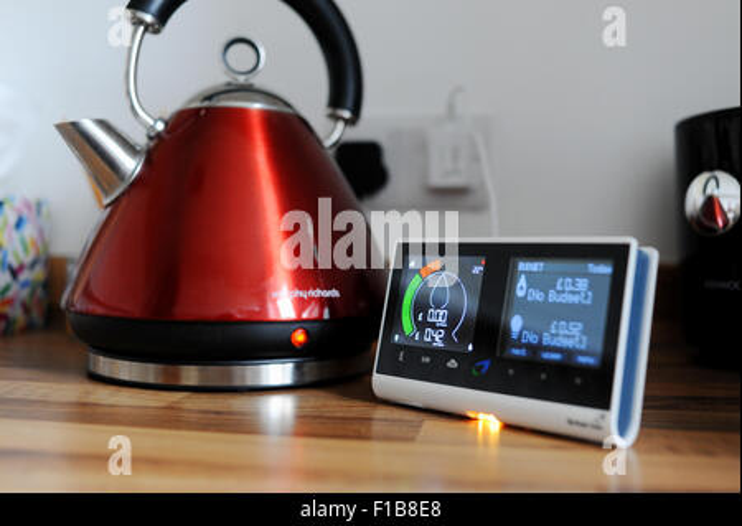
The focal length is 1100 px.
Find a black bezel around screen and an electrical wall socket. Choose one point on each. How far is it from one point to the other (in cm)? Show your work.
Black bezel around screen: at (492, 325), depth ≈ 65.3 cm
Electrical wall socket: at (429, 162), depth ≈ 96.7 cm
Difference across the image ≈ 12.7 cm
Depth difference = 96.7 - 65.3 = 31.4 cm
Total distance = sqrt(difference across the image^2 + depth difference^2) = sqrt(12.7^2 + 31.4^2) = 33.9 cm
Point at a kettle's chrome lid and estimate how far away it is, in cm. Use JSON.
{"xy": [241, 84], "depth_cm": 78.2}
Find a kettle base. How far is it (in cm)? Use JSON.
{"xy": [223, 373], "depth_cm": 71.9}
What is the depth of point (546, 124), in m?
0.961
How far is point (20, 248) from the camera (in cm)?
98.5
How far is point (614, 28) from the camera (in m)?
0.943
